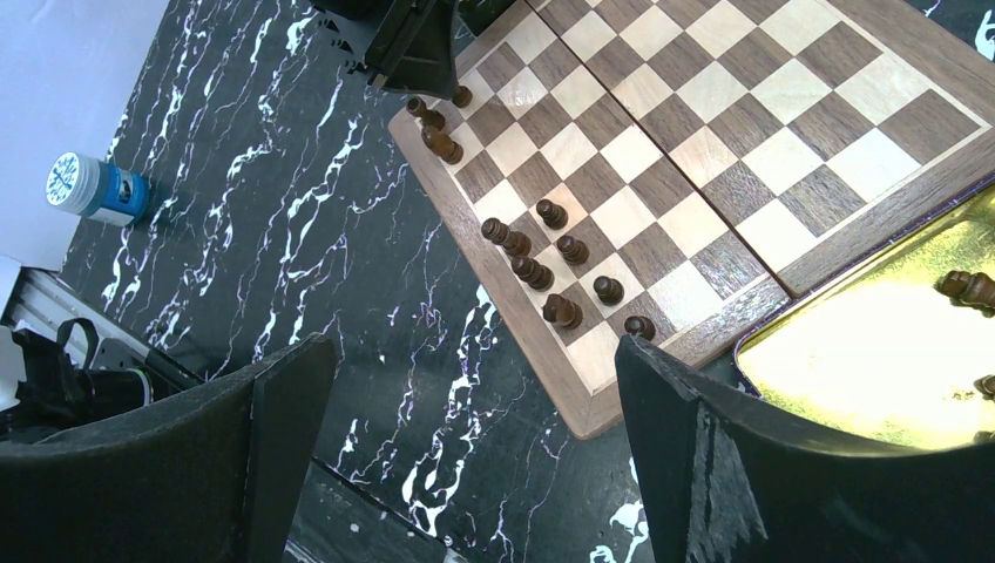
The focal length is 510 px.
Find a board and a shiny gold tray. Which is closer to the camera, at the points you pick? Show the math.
Board: pixel (554, 143), depth ≈ 34.4 cm
Shiny gold tray: pixel (872, 357), depth ≈ 26.6 cm
Compare the depths: 26.6 < 34.4
Closer to the camera: shiny gold tray
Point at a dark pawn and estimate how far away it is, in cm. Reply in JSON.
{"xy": [529, 270], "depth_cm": 30.0}
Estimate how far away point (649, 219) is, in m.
0.308
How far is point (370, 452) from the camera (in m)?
0.390
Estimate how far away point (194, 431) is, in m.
0.082
